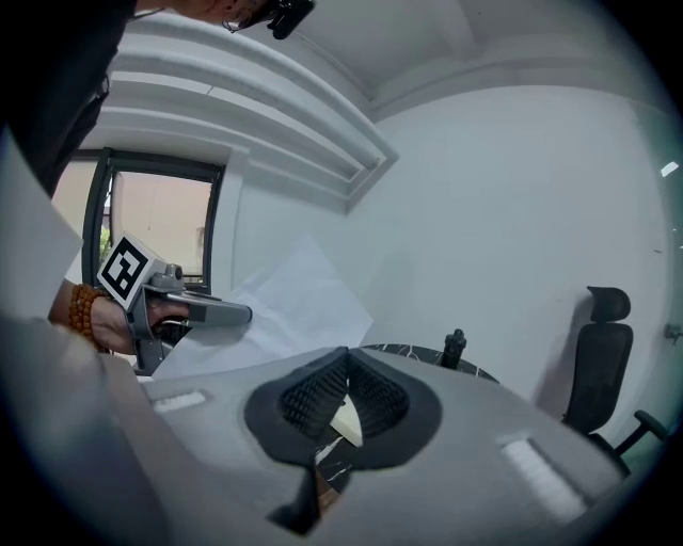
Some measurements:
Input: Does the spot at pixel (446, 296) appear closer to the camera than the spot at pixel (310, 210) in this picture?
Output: yep
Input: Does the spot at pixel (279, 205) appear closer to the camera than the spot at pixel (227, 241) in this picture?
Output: nope
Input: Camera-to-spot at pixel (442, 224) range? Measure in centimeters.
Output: Roughly 92.5 centimeters from the viewpoint.
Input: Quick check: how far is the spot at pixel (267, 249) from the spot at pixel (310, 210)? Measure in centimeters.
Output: Looks like 45.9 centimeters.
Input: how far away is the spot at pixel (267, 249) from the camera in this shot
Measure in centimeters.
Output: It's about 103.6 centimeters away.
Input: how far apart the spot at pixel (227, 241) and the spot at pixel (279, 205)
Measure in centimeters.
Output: roughly 43.1 centimeters
